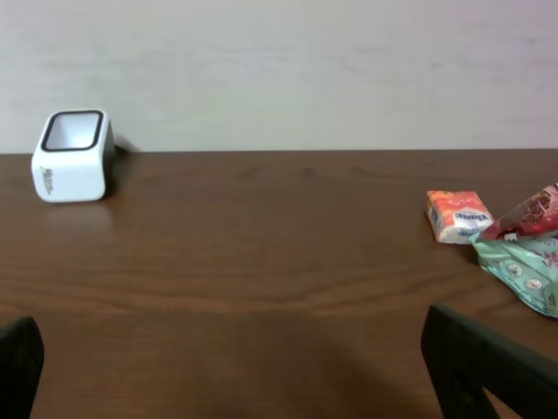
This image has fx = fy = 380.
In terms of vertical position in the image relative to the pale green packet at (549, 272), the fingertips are further down.
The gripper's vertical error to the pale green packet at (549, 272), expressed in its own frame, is 10.7 cm down.
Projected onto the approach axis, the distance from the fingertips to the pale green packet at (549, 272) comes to 19.1 cm.
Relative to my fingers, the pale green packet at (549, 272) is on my right.
